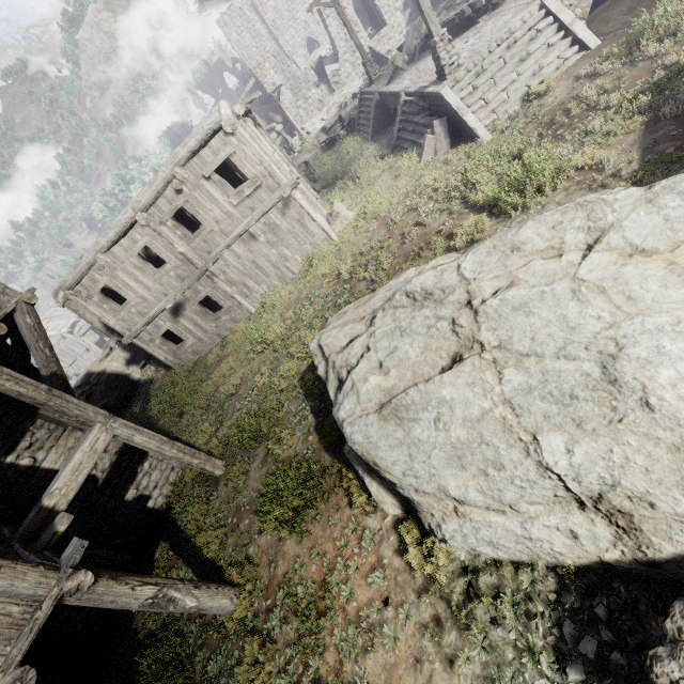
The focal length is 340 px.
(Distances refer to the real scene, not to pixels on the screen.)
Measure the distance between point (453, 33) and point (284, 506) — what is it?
19096mm

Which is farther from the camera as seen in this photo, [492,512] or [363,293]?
[363,293]

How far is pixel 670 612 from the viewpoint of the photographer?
282 cm

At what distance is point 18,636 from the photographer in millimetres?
4234

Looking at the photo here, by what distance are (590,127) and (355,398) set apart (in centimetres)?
847

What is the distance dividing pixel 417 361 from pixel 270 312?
30.8 feet

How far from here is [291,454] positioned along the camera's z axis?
7.86 meters

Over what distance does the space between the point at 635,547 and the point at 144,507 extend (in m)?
10.8

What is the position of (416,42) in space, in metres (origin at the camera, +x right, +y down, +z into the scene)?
(3.56, -14.37, 16.39)

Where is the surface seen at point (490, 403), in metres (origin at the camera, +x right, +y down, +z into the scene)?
(1.75, 0.73, 4.05)

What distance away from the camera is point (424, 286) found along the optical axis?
498 cm

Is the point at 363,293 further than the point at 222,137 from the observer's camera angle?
No

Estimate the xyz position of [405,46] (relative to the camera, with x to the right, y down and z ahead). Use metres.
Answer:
(3.32, -15.45, 17.88)

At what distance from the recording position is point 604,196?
12.5 ft

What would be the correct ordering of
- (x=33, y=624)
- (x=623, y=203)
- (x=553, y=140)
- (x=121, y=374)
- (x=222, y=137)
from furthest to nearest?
(x=121, y=374), (x=222, y=137), (x=553, y=140), (x=33, y=624), (x=623, y=203)

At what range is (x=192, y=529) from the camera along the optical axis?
850 cm

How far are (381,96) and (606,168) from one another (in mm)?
14451

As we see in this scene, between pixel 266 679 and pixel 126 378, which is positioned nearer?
pixel 266 679

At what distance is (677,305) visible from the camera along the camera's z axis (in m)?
3.25

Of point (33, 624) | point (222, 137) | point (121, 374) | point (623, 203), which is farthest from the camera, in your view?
point (121, 374)

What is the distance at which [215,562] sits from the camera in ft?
24.1

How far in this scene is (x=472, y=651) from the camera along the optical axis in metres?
3.95

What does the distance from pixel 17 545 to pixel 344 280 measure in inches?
372
